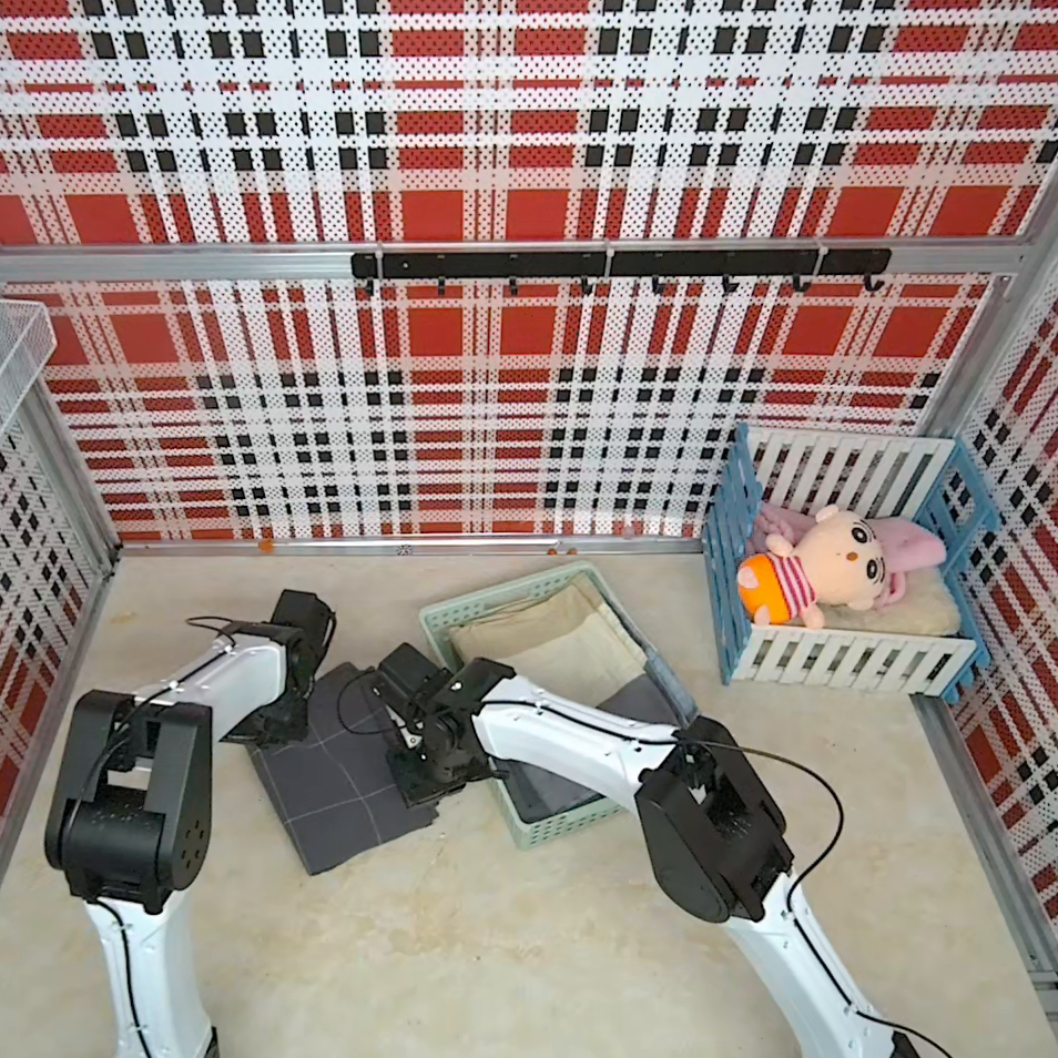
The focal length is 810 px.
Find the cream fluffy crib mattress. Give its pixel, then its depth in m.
(926, 603), 1.049 m
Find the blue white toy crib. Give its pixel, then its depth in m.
(937, 478), 1.114 m
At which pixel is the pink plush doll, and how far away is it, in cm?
(810, 562), 98.6 cm
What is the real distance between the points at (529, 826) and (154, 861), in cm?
43.9
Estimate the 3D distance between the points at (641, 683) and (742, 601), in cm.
16.8
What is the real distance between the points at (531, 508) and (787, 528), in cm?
38.4
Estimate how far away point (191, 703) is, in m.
0.577
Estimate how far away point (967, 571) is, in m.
1.051
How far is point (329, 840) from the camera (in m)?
0.921
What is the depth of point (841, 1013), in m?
0.629
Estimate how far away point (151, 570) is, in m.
1.241
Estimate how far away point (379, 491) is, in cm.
123.3
